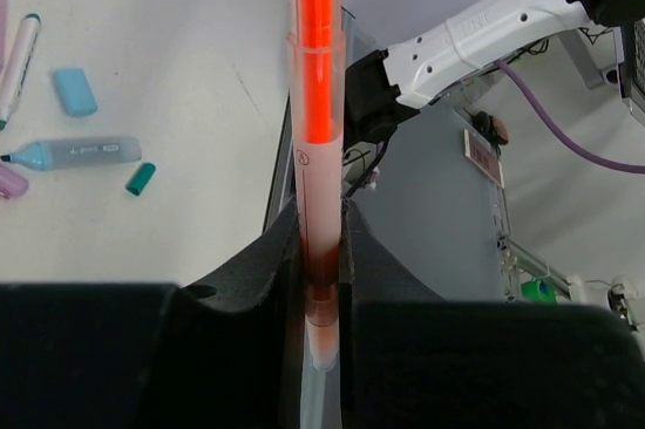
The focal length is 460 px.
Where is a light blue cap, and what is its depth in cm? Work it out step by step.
Location: (72, 86)
Edge pixels: (65, 68), (84, 115)
Apparent span = sqrt((84 - 65)^2 + (115 - 68)^2) = 51 px
Real span ≈ 4.4 cm
Depth = focal length * real span / apparent span = 460 * 4.4 / 51 = 39.7 cm
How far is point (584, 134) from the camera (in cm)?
116.3
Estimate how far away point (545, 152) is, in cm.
123.2
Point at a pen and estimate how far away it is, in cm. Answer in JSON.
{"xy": [22, 50], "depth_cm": 37.0}
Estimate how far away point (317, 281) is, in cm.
11.4
